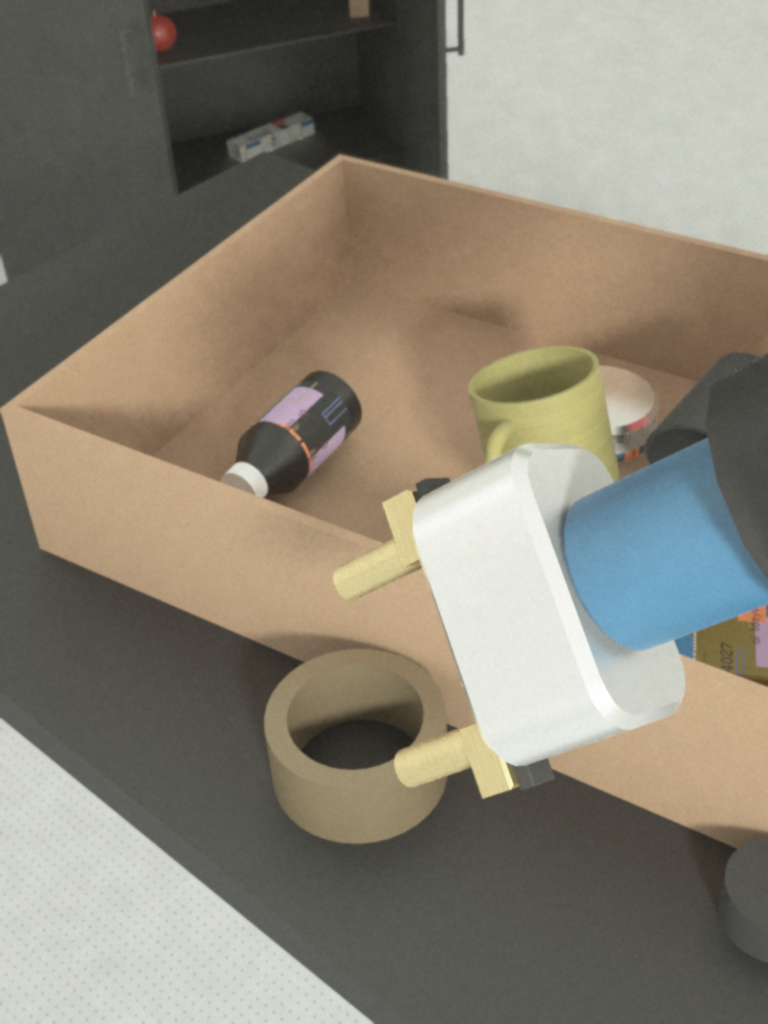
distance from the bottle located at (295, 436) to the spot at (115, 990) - 100.2cm.
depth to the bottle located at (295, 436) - 93.2cm.
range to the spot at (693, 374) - 103.9cm.
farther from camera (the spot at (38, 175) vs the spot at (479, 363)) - The spot at (38, 175).
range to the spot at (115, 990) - 165.2cm.
